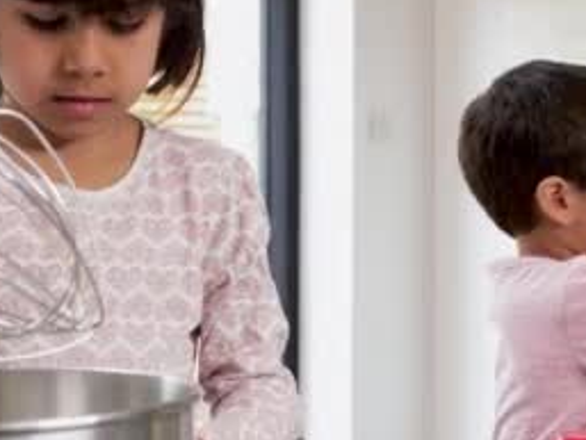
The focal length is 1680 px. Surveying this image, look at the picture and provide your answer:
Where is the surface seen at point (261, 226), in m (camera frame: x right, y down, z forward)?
(-0.03, 0.01, 1.32)

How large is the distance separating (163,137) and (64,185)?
10cm

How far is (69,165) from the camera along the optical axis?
129cm

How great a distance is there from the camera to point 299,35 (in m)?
3.90

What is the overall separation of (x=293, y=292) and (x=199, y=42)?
8.71 feet

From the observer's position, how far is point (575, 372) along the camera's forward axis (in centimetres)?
168

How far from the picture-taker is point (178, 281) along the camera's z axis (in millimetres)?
1265

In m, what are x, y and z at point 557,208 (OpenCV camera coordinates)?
(0.29, -0.01, 1.86)

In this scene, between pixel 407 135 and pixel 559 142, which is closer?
pixel 559 142

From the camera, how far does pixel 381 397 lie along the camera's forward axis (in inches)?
154

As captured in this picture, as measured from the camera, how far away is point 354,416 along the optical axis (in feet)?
12.6

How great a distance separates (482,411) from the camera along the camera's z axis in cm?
387

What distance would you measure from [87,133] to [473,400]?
2.74m

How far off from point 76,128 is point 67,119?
3 cm

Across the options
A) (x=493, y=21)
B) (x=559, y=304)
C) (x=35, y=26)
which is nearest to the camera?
(x=35, y=26)

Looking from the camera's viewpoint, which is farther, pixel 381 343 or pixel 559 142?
pixel 381 343

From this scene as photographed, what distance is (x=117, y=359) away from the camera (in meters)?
1.24

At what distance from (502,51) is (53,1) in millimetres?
2775

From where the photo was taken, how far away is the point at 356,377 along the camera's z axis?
3.84 metres

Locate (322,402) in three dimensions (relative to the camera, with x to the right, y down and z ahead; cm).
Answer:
(7, 42, 389)

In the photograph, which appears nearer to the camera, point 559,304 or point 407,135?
point 559,304

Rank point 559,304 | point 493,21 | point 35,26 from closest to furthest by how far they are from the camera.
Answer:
1. point 35,26
2. point 559,304
3. point 493,21

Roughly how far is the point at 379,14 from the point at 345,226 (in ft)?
1.60
